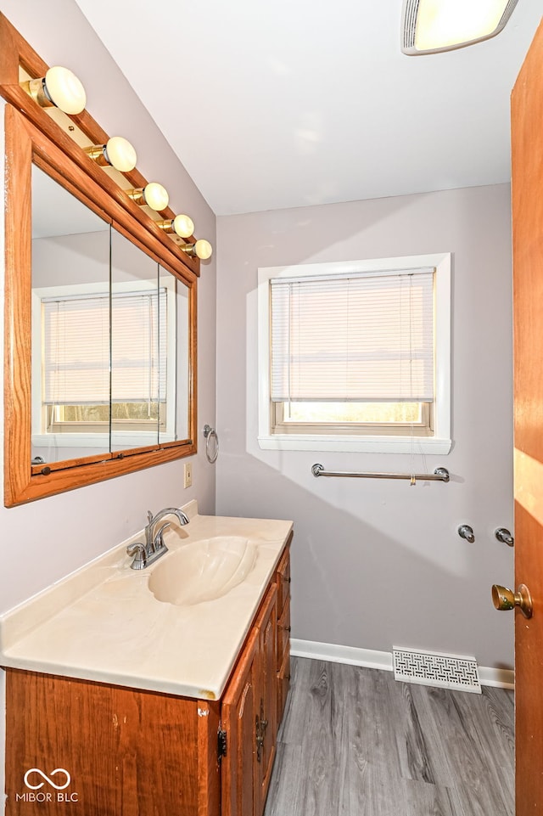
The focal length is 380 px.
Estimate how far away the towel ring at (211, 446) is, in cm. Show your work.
Opposite edges: (208, 424), (213, 464)
Physical span ≈ 20.9 cm
Span in the image = √((213 − 208)² + (464 − 424)²) = 40 px
Distance = focal length × physical span / span in the image = 380 × 20.9 / 40 = 198.5 cm
